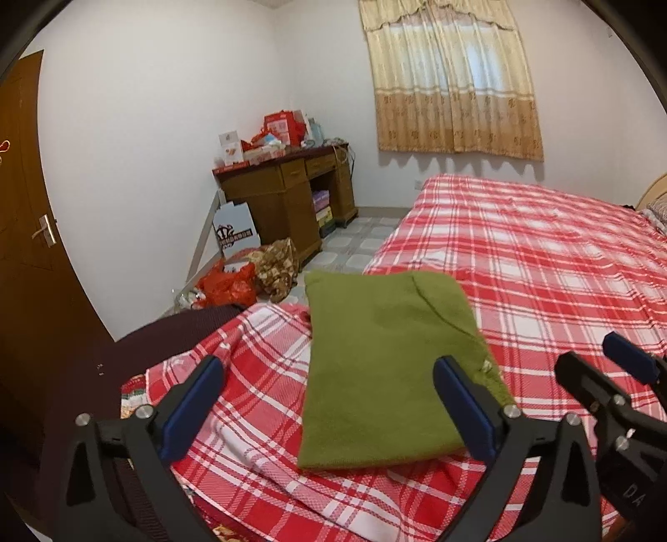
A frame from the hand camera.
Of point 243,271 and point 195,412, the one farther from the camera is point 243,271.
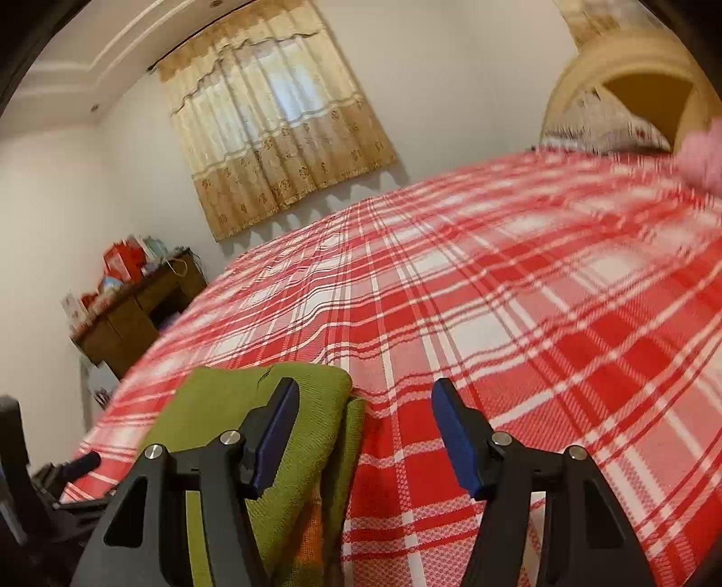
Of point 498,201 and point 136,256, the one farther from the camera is point 136,256.
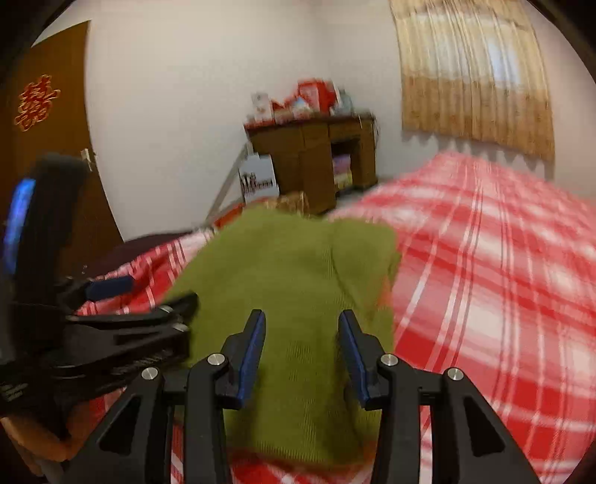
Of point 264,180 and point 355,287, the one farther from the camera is point 264,180.
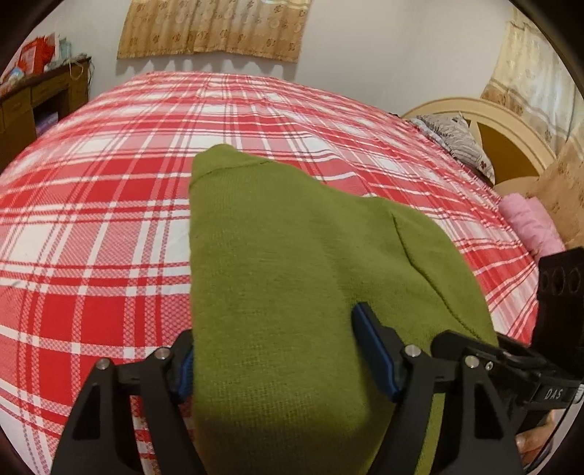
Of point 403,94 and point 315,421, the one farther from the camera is point 403,94.
